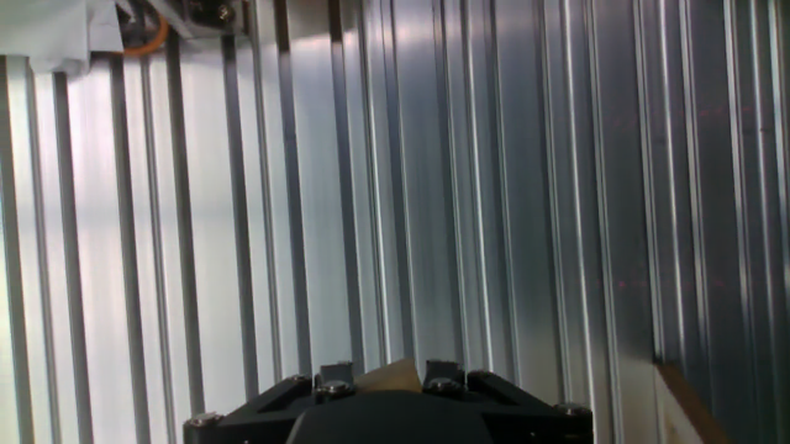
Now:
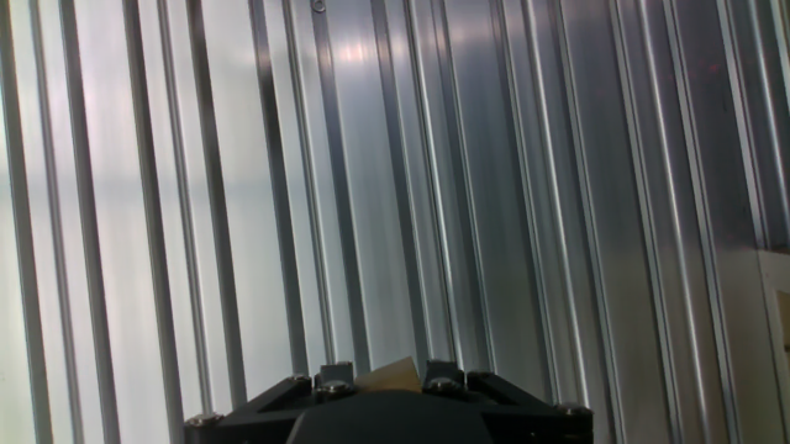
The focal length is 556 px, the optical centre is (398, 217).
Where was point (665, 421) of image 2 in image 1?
out of view
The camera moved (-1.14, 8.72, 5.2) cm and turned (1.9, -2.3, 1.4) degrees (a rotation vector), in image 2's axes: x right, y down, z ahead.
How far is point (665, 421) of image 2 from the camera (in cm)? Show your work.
In image 1: out of view, so can't triangulate
Depth ≈ 36.5 cm
